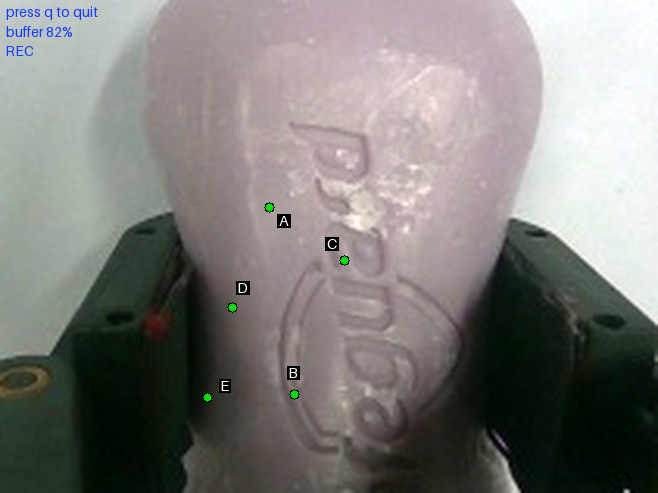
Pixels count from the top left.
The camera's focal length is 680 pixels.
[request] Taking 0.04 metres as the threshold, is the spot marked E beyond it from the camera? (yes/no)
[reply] yes
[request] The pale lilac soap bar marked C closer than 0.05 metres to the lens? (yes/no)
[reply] no
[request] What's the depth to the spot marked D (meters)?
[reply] The spot marked D sits about 0.078 metres away.
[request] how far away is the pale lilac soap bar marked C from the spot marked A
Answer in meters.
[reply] Best guess: 0.010 metres.
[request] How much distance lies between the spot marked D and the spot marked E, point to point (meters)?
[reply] It's about 0.013 metres.
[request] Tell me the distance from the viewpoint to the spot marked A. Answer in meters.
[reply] About 0.074 metres.
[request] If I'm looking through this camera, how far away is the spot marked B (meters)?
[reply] Approximately 0.077 metres.
